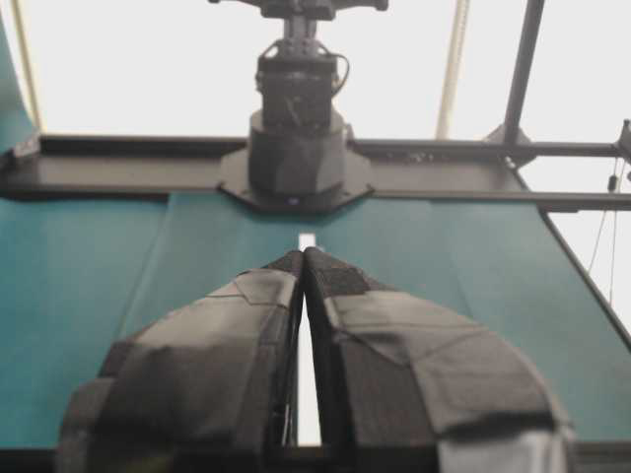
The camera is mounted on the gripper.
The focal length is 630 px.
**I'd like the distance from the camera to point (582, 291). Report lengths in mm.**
It's 640 millimetres away.

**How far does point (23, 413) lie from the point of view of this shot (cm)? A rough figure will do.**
I'd estimate 49 centimetres.

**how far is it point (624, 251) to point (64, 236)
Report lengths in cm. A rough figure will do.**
My estimate is 65 centimetres.

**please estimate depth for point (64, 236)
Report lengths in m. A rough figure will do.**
0.73 metres, roughly.

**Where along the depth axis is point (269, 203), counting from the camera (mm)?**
Around 782 millimetres.

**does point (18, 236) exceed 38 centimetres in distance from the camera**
yes

